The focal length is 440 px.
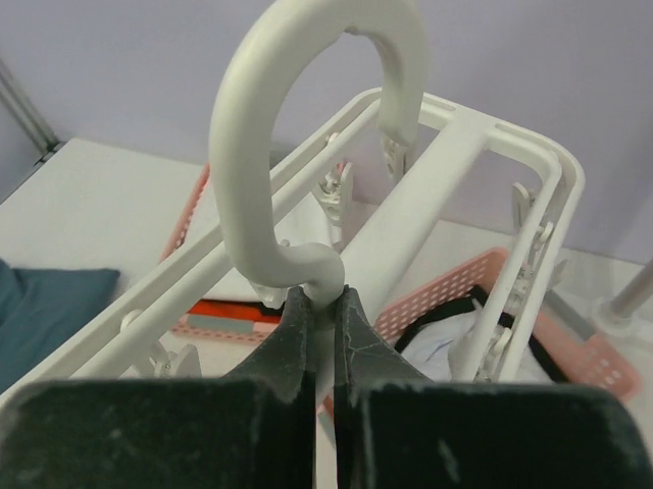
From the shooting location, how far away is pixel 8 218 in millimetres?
743

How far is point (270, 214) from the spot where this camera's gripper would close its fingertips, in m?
0.060

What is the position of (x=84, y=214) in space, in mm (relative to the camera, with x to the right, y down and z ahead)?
(-404, -50, 737)

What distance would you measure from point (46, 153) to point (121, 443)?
3.447 ft

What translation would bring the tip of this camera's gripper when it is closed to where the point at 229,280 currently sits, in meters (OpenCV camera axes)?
(-0.124, 0.029, 0.414)

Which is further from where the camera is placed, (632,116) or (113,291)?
(113,291)

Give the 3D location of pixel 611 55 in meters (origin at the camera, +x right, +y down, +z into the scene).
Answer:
(0.280, -0.186, 0.426)

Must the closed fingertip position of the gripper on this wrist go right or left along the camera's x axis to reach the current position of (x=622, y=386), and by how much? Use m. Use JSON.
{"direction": "right", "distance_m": 0.297}

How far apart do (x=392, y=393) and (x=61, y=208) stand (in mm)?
851

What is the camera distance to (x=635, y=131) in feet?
1.557

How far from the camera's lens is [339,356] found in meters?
0.088

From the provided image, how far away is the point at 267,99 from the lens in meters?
0.079

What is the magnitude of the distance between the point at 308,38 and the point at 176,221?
2.214ft

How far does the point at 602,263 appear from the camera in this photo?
23.98 inches

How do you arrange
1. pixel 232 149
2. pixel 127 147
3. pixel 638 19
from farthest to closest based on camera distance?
pixel 127 147 > pixel 638 19 > pixel 232 149

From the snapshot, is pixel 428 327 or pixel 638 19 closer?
pixel 638 19

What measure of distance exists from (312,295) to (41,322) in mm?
587

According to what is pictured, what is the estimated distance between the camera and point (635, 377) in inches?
16.78

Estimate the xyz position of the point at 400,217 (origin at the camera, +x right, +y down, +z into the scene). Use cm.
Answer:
(3.3, -1.2, 19.7)

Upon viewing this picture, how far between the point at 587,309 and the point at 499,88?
30.4 centimetres

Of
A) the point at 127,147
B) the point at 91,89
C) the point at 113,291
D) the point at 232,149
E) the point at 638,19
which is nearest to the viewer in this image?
the point at 232,149

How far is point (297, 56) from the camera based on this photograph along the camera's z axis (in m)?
0.080

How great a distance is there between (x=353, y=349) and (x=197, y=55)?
0.621 meters

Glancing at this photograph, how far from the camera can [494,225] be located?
0.652m

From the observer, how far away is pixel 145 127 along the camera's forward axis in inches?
30.32

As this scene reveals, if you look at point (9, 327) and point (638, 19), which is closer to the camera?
point (638, 19)

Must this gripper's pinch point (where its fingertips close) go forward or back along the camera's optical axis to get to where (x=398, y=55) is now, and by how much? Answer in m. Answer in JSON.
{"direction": "back", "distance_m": 0.046}
